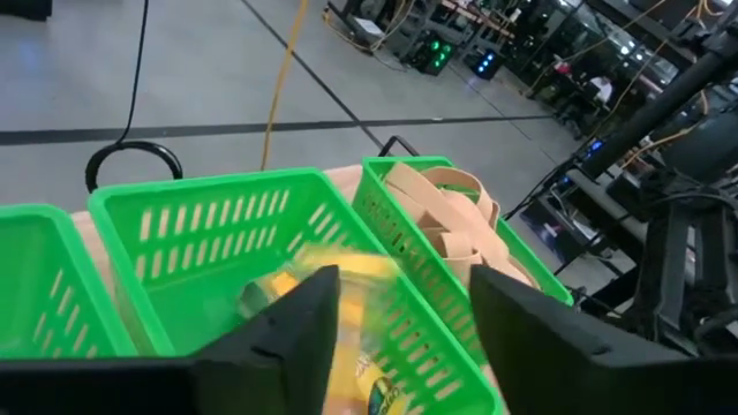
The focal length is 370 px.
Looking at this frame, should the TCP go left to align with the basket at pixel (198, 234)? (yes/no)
yes
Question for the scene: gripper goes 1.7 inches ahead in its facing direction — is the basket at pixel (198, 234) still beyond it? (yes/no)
yes
